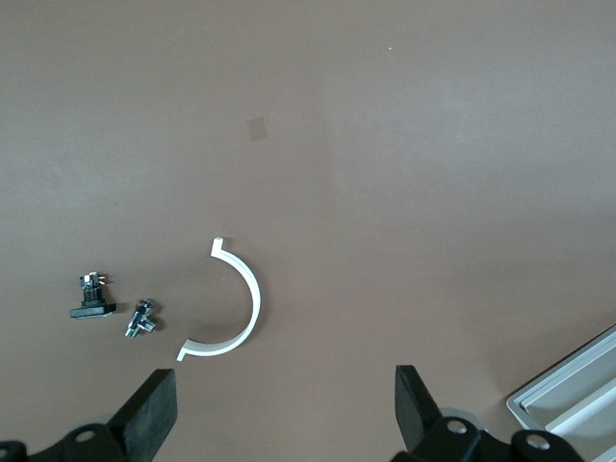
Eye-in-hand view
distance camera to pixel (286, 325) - 0.566m.
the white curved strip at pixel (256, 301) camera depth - 0.548m.
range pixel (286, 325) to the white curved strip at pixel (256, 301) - 0.061m.
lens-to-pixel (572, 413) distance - 0.513m.
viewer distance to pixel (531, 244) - 0.548m.
